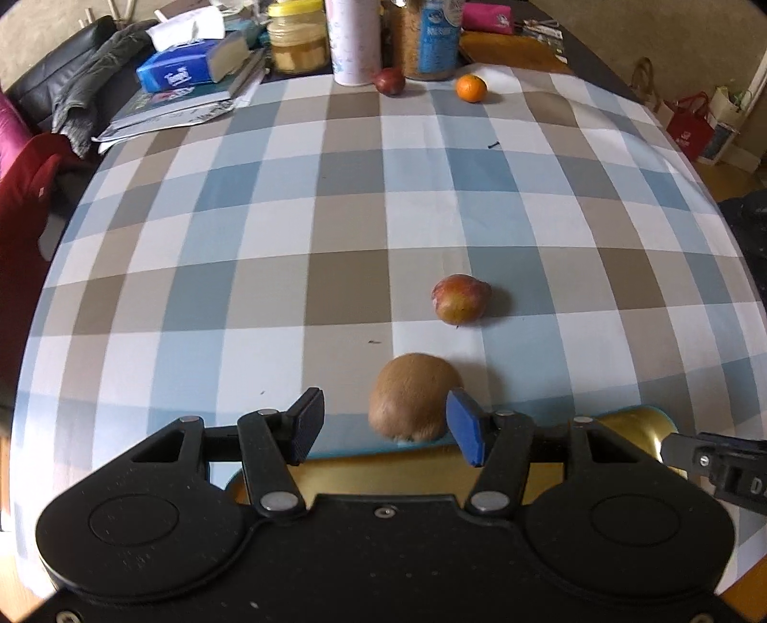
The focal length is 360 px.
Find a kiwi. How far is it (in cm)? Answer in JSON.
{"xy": [408, 397], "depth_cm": 19.2}
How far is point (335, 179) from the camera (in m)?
0.33
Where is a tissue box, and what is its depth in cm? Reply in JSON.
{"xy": [201, 61], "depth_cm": 36.9}
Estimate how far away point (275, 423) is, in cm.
10.7
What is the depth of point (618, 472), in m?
0.06
